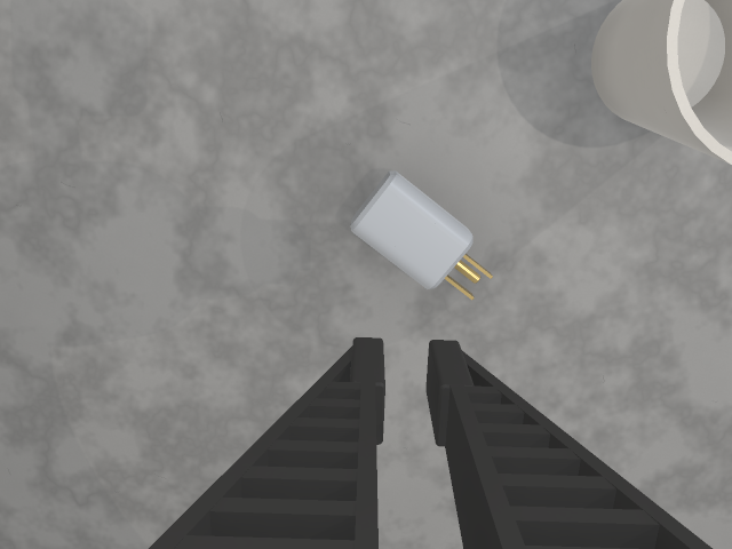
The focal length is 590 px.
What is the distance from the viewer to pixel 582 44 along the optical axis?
0.848 ft

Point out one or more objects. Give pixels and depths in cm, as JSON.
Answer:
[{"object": "plug", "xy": [415, 233], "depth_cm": 25.4}]

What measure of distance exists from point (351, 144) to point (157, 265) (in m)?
0.112

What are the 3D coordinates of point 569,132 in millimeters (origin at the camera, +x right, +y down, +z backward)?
(92, -65, -269)

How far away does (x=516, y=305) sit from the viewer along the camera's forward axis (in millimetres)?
291

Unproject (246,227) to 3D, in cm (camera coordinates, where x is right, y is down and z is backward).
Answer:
(-5.7, -2.3, -28.4)

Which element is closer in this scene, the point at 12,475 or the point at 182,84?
the point at 182,84

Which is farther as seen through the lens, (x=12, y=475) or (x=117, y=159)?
(x=12, y=475)

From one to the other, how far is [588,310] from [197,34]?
0.223m

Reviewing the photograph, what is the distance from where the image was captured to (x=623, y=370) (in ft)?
0.981

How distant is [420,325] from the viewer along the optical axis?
11.63 inches

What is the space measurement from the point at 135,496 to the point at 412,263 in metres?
0.206

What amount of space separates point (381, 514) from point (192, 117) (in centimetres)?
22.8

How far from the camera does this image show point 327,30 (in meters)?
0.260

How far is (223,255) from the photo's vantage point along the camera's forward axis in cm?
28.8

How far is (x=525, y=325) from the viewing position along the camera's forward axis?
29.4cm

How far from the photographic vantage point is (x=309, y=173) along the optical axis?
0.277 metres
